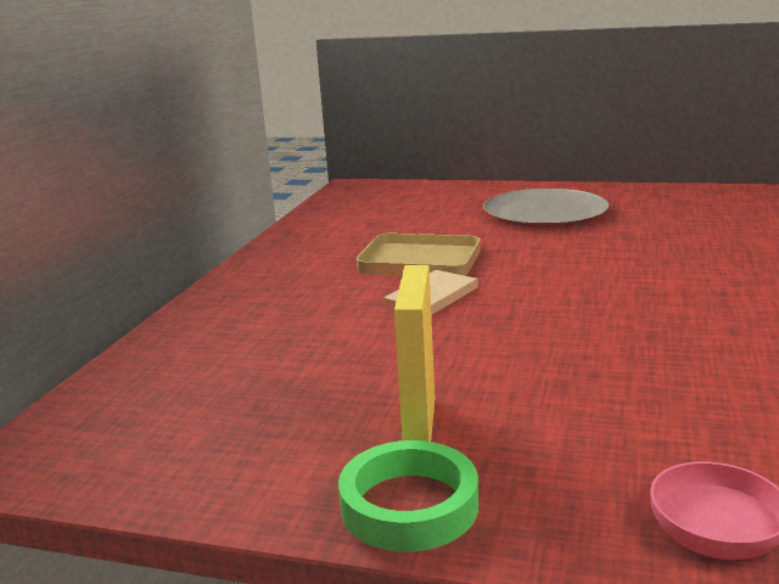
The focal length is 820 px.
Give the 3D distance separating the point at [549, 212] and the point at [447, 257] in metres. 0.24
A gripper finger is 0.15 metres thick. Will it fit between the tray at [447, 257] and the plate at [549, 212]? no
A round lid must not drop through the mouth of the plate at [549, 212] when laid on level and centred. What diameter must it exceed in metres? 0.18
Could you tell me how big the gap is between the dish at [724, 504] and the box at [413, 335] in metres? 0.17
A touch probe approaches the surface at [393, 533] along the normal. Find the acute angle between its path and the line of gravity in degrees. 90
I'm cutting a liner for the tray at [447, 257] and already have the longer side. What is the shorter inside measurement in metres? 0.11
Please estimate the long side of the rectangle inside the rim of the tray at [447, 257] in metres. 0.14
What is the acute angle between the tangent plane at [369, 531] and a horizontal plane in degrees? 90
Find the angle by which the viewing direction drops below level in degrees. 22
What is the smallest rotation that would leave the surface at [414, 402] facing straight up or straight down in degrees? 90
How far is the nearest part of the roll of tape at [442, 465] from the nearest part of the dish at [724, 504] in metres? 0.12
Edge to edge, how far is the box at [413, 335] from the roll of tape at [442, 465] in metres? 0.01
